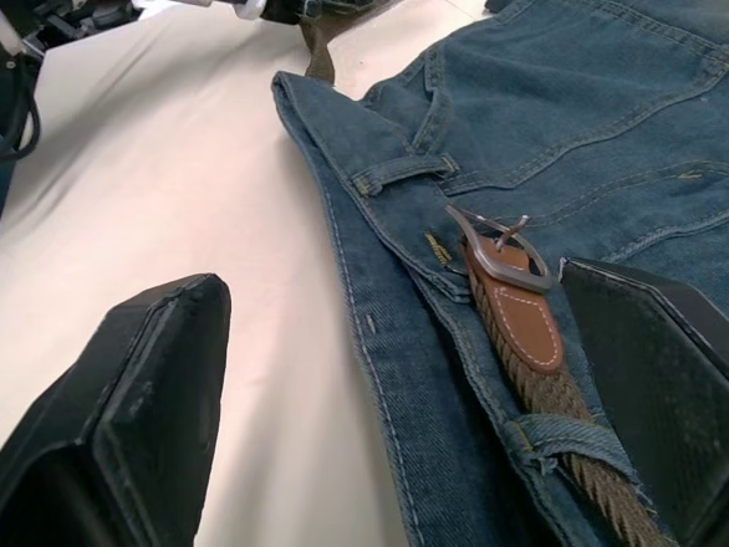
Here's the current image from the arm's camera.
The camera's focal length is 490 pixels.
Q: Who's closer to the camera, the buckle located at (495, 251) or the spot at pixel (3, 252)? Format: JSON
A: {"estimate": "buckle located at (495, 251)"}
